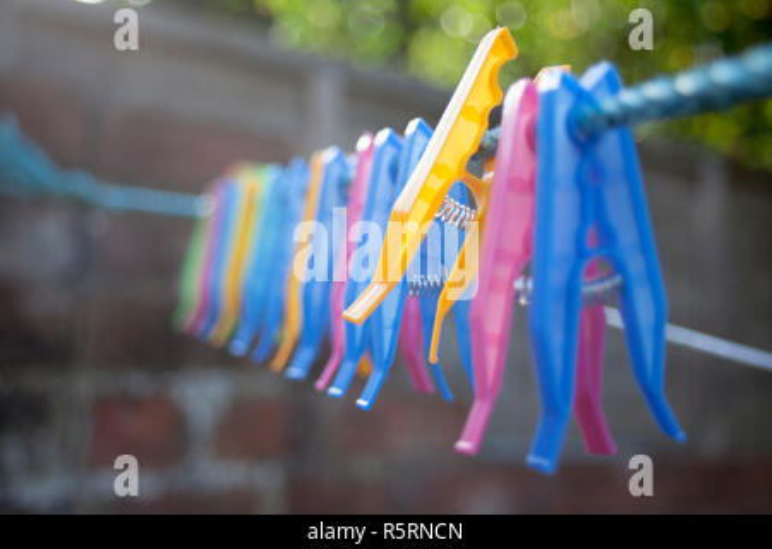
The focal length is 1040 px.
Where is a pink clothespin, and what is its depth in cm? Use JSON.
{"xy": [503, 275], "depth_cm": 21.1}
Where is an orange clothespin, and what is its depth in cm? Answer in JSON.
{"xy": [440, 168], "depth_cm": 21.5}
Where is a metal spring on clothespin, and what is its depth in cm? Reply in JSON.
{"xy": [589, 289], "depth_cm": 22.5}
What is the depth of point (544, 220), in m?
0.203
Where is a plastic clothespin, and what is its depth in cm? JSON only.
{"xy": [582, 235], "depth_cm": 20.9}
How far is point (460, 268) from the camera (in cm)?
22.5
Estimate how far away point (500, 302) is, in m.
0.211
